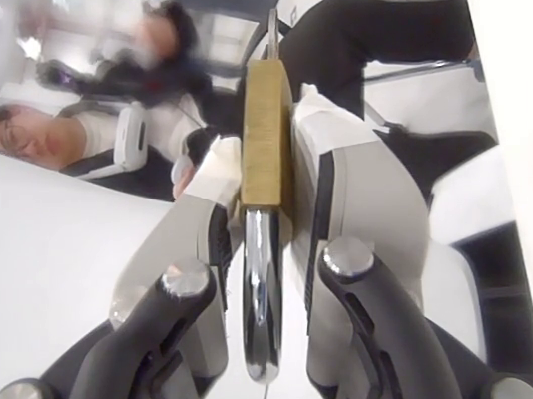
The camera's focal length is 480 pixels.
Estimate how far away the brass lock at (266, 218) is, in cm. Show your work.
Real span ≈ 7.4 cm
Edge pixels: (266, 57), (266, 382)
Span in pixels = 382 - 57 = 325 px
Distance from the camera = focal length × real span / span in pixels = 480 × 7.4 / 325 = 10.9 cm
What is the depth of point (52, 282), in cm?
32.7
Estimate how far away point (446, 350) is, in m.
0.08
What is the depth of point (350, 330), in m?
0.08
